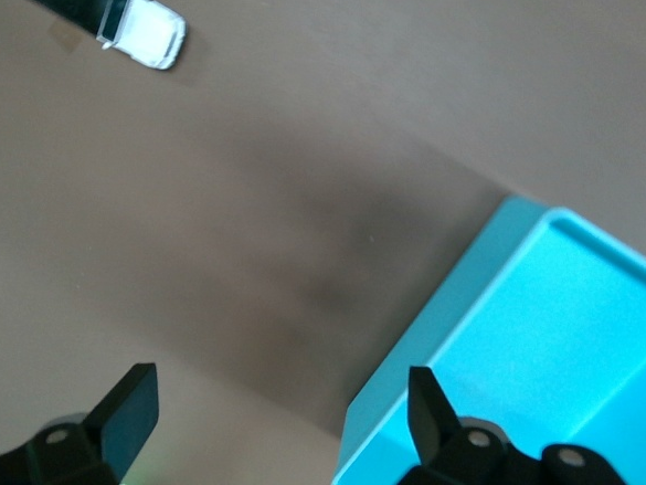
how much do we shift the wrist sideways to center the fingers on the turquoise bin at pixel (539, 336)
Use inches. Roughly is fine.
10 inches right
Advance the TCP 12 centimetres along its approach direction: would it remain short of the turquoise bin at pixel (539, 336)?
Yes
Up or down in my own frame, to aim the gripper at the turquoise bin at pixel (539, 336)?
Down
